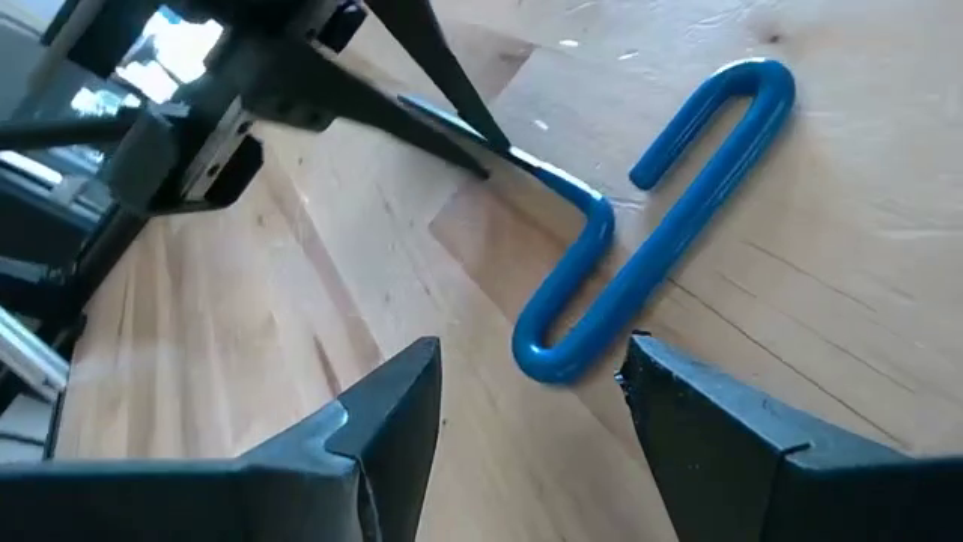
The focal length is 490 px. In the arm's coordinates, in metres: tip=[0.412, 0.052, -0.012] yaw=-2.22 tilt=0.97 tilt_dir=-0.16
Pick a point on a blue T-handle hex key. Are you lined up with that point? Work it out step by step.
Blue T-handle hex key: pixel (650, 261)
Where the gripper would land if lowered vertically: (544, 358)
Error right in the picture ≈ 0.027 m
Error up in the picture ≈ 0.016 m
Picture right, in the arm's axes = (cos(yaw), sin(yaw)) = (cos(-2.22), sin(-2.22)) = (-0.605, -0.797)
Picture up, in the arm's axes = (-sin(yaw), cos(yaw)) = (0.797, -0.605)
Move = error right × picture right + error up × picture up = 0.027 × (-0.605, -0.797) + 0.016 × (0.797, -0.605) = (-0.004, -0.031) m
New position = tip + move = (0.412, 0.052) + (-0.004, -0.031) = (0.408, 0.021) m
Length of the move = √((-0.004)² + (-0.031)²) = 0.031 m
Lined up (within 0.02 m)? 0.031 ≥ 0.02, so no
